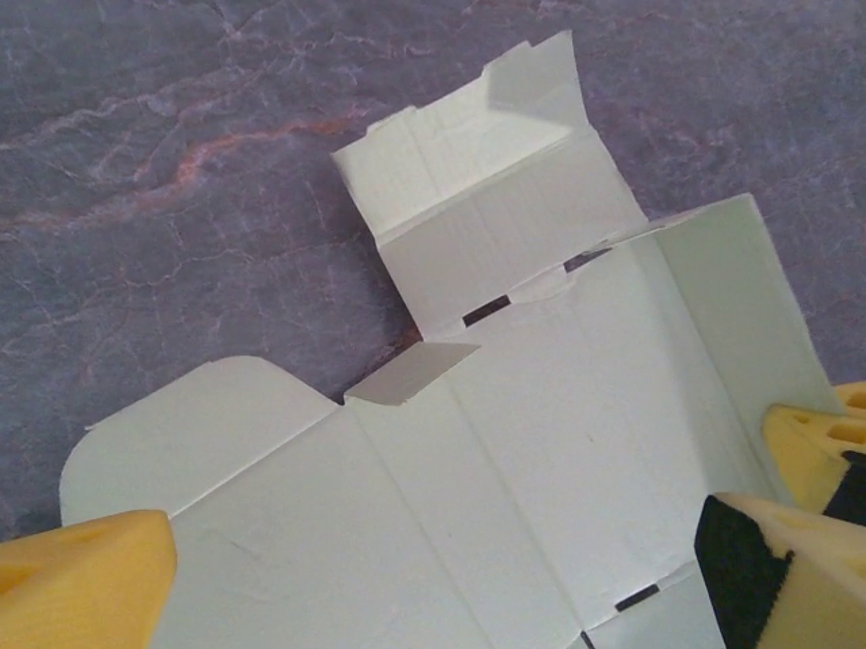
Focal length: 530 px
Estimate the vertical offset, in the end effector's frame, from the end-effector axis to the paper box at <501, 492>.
0.088 meters down.
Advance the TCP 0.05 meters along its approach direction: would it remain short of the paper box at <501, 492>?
Yep.
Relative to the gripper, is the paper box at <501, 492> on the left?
Nope.
